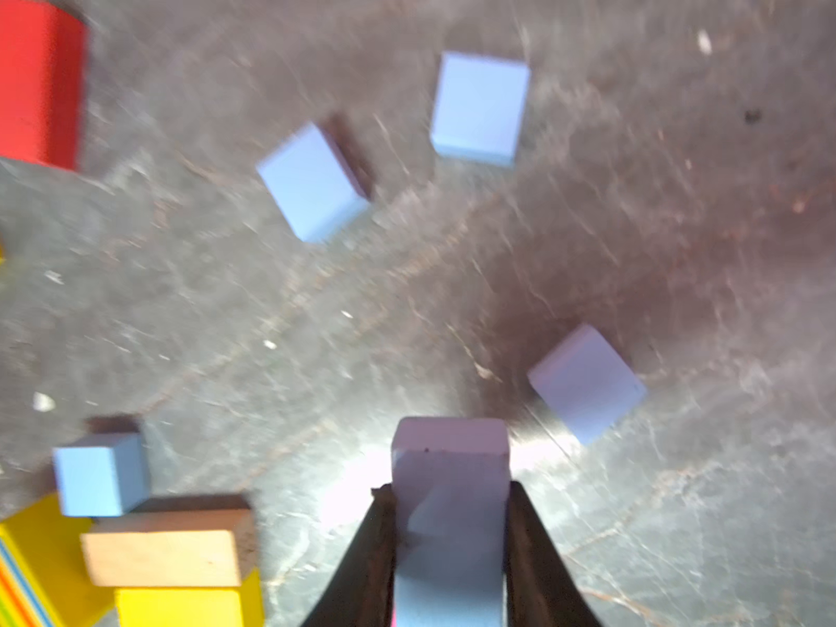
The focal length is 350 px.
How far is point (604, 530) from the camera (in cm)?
14.4
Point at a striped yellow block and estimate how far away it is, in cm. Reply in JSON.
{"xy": [37, 556], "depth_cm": 15.2}
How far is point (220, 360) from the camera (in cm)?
16.0
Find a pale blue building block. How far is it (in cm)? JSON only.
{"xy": [103, 486], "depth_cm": 15.5}
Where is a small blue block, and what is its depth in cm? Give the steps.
Pixel: (483, 83)
Edges: (435, 101), (522, 115)
Span in the image = √((522 - 435)² + (115 - 101)²) = 88 px
Actual span ≈ 3.1 cm
Distance = focal length · actual span / span in the image = 350 · 3.1 / 88 = 12.3 cm
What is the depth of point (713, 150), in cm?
12.9
